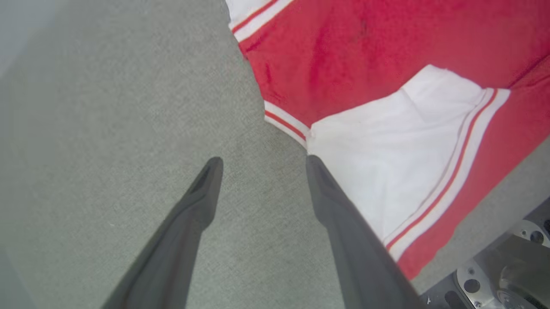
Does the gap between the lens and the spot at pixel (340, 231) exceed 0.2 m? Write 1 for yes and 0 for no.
0
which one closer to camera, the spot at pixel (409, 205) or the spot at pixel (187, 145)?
The spot at pixel (409, 205).
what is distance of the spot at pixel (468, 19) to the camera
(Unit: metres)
0.171 m.
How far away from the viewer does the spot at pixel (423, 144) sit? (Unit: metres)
0.167 m.
